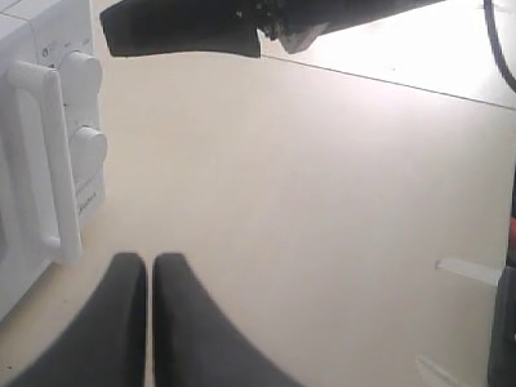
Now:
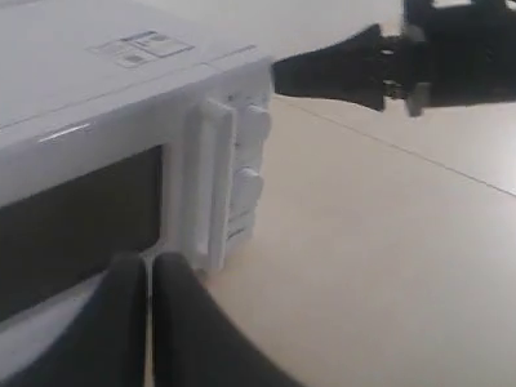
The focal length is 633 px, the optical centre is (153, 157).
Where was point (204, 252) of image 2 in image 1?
[56, 242]
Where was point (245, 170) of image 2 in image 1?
[82, 131]
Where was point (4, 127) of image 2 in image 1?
out of view
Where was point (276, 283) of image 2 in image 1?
[143, 243]
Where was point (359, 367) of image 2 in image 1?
[252, 316]
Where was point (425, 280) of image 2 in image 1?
[290, 195]
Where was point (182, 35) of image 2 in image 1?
out of view
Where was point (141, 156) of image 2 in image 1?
out of view
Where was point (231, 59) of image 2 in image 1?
[35, 2]
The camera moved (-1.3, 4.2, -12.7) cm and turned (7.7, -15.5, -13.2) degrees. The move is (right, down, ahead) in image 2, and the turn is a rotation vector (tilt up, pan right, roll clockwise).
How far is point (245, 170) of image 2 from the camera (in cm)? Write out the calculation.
Match in image 1: (82, 131)
Lens distortion: small
With the camera's turn undone = (82, 131) rotated by (-7.7, 15.5, 13.2) degrees = (251, 220)
Shift in y = 220 - 170 = 50 px
Pixels from centre = 220 - 157 = 63 px
Depth = (focal length * move down - pixels from centre * move ahead) / shift = (633 * 4.2 - 63 * (-12.7)) / 50 = (2658.6 - (-800.1)) / 50 = 3458.7 / 50 = 69.2 cm
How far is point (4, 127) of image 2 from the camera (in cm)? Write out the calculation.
Match in image 1: out of view, so can't triangulate
Depth: about 48.3 cm
